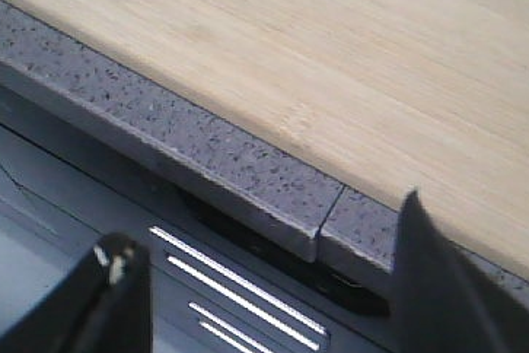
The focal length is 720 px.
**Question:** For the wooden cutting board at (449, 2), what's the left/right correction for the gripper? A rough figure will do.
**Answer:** Right 9 centimetres.

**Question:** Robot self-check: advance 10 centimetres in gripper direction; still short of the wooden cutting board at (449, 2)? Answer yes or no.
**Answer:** Yes.

